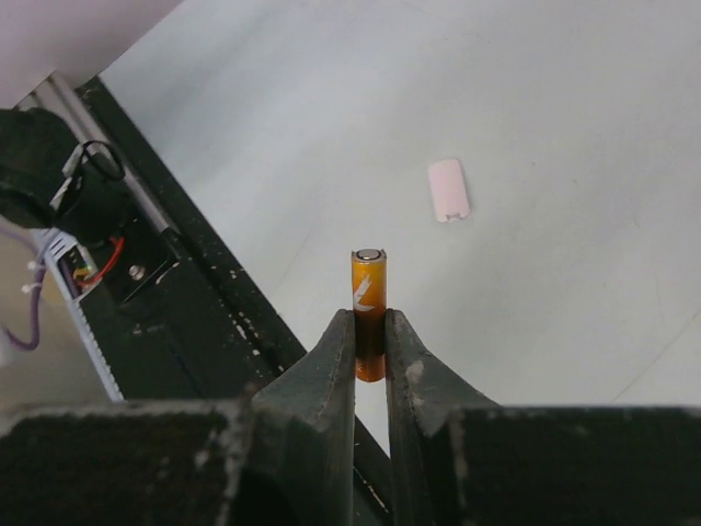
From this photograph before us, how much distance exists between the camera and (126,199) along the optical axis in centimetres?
48.8

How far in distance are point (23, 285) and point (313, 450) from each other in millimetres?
590

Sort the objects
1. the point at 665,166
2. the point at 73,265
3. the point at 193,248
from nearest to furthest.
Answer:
the point at 665,166, the point at 193,248, the point at 73,265

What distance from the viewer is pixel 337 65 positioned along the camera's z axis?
1.607 feet

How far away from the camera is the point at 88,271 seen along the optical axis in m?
0.49

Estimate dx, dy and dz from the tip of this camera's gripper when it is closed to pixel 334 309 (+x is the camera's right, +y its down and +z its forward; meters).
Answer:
(-0.019, 0.020, 0.234)

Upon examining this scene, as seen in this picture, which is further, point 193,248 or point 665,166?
point 193,248

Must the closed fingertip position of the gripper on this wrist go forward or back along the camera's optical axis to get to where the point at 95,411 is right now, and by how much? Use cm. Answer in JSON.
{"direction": "back", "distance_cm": 11.5}

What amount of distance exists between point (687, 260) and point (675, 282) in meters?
0.02

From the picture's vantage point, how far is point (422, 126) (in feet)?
1.39

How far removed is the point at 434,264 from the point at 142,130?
392 mm

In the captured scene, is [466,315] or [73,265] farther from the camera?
[73,265]

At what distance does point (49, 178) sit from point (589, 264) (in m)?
0.42

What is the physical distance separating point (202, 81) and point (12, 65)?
286 millimetres

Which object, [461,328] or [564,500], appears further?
[461,328]

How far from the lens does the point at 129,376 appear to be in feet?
1.39

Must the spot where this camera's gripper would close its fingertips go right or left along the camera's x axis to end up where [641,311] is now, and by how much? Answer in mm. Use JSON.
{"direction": "right", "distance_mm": 189}

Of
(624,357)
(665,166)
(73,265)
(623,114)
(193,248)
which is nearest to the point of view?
(624,357)

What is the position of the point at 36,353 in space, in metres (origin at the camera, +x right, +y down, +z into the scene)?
(-0.308, 0.089, 0.474)

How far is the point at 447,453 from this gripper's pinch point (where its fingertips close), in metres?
0.12

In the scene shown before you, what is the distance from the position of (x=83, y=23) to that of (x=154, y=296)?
1.461ft

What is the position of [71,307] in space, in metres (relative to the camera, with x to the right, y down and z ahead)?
(-0.278, 0.044, 0.482)

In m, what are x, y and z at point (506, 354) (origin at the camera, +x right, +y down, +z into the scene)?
(0.110, 0.064, 0.325)

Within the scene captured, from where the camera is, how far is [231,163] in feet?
1.60

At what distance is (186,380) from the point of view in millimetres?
402

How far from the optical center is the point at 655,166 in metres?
0.34

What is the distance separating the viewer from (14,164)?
374mm
